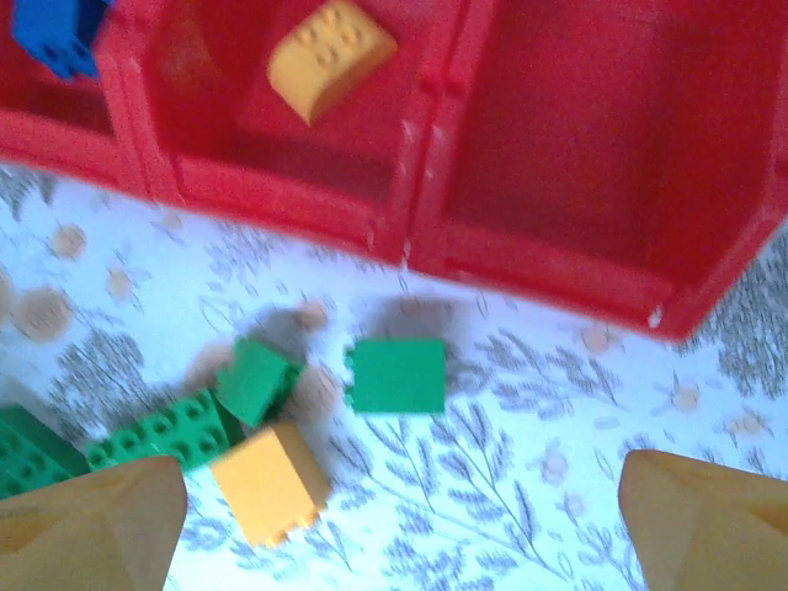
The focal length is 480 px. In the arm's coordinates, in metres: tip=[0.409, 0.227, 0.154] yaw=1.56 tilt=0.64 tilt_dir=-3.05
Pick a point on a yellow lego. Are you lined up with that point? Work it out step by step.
Yellow lego: at (337, 46)
Going straight down, the gripper lands at: (422, 428)
Offset right in the picture ≈ -0.036 m
Offset up in the picture ≈ 0.184 m
Picture right, in the arm's axes = (cos(yaw), sin(yaw)) = (cos(1.56), sin(1.56)) = (0.011, 1.000)
Picture up, in the arm's axes = (-sin(yaw), cos(yaw)) = (-1.000, 0.011)
Move = offset right × picture right + offset up × picture up = -0.036 × (0.011, 1.000) + 0.184 × (-1.000, 0.011) = (-0.184, -0.034) m
Goal = tip + move = (0.409, 0.227) + (-0.184, -0.034) = (0.225, 0.193) m
Distance to move = √((-0.184)² + (-0.034)²) = 0.187 m
Lined up (within 0.02 m)? 0.187 ≥ 0.02, so no
